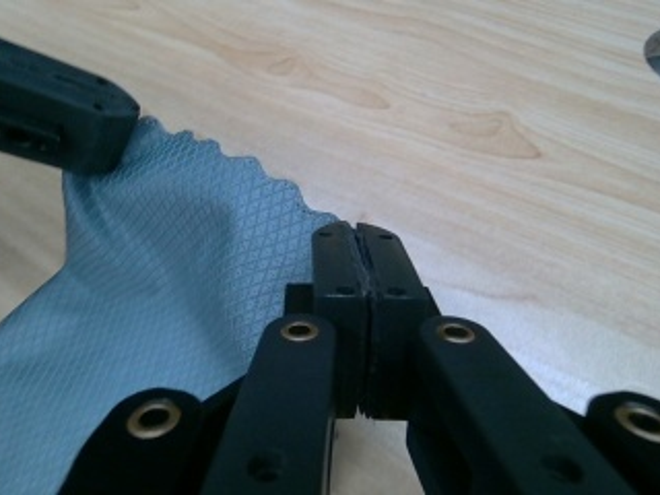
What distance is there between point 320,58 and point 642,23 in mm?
158

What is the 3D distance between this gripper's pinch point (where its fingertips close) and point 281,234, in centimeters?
2.0

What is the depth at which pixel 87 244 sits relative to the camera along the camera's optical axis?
0.142 metres

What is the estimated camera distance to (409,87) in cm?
20.8

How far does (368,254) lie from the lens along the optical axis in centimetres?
9.6

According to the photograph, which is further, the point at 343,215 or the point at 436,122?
the point at 436,122

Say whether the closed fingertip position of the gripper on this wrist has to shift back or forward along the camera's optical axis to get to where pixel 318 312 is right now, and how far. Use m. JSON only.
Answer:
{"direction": "back", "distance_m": 0.034}

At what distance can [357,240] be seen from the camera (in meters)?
0.105

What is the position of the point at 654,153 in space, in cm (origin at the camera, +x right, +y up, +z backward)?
(13.0, 3.8, -18.3)

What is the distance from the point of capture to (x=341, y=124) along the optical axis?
0.199 metres

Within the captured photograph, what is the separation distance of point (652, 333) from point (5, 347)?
213 mm

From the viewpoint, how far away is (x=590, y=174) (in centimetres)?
17.9

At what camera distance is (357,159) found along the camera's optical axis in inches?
7.43

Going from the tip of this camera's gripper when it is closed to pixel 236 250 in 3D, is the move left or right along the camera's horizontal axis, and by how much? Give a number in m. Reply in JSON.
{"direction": "left", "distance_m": 0.029}

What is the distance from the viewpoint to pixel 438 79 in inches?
8.29

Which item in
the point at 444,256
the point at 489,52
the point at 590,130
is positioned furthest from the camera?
the point at 489,52

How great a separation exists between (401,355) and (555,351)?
0.296 ft

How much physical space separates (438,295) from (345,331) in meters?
0.085

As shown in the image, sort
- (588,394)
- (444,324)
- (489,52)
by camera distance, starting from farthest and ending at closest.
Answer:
(489,52) → (588,394) → (444,324)

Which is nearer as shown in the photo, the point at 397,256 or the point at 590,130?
the point at 397,256

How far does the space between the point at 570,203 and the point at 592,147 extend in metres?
0.031

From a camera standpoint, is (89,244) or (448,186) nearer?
(89,244)

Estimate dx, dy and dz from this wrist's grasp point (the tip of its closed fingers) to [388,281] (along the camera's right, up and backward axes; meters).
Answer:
(0.006, 0.000, 0.029)

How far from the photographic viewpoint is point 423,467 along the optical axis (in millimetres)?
73

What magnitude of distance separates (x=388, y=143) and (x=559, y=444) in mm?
157

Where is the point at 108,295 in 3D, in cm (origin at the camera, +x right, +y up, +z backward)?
(-8.0, -1.8, -15.9)

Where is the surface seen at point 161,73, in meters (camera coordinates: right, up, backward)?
(-0.085, 0.089, -0.224)
